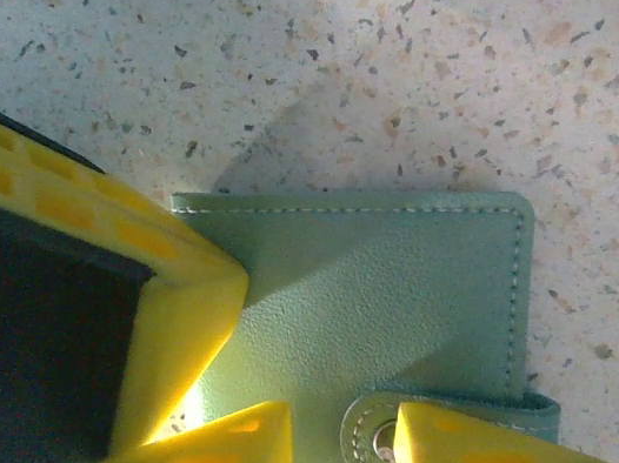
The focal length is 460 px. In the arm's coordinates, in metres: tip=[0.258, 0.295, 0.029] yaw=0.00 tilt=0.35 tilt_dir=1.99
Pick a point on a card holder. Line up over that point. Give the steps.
Card holder: at (372, 283)
Going straight down, the gripper lands at: (348, 412)
Error right in the picture ≈ 0.005 m
Error up in the picture ≈ 0.028 m
Picture right, in the arm's axes = (cos(yaw), sin(yaw)) = (cos(0.00), sin(0.00)) = (1.000, 0.000)
Picture up, in the arm's axes = (-sin(yaw), cos(yaw)) = (0.000, 1.000)
Move = error right × picture right + error up × picture up = 0.005 × (1.000, 0.000) + 0.028 × (0.000, 1.000) = (0.005, 0.028) m
Target = tip + move = (0.258, 0.295) + (0.005, 0.028) = (0.263, 0.323) m
Length of the move = √(0.005² + 0.028²) = 0.028 m
Already lined up (within 0.02 m)? 0.028 ≥ 0.02, so no
